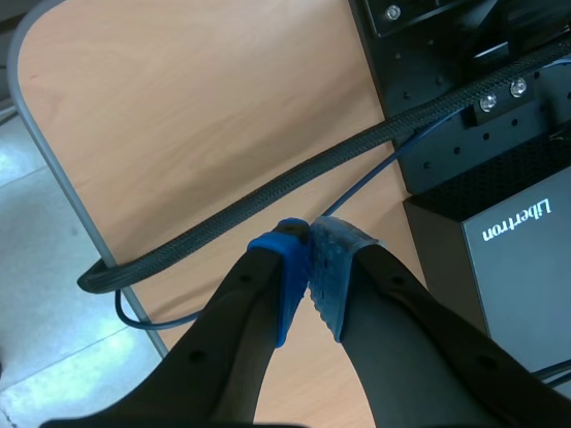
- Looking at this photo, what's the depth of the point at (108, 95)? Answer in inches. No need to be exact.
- 11 in
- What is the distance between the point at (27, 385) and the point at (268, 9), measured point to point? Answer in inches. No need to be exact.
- 45 in
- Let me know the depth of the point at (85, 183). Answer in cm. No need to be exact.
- 28 cm
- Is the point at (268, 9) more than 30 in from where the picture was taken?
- no
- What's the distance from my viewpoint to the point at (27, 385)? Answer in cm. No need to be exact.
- 101 cm
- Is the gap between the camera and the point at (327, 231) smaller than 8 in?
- yes
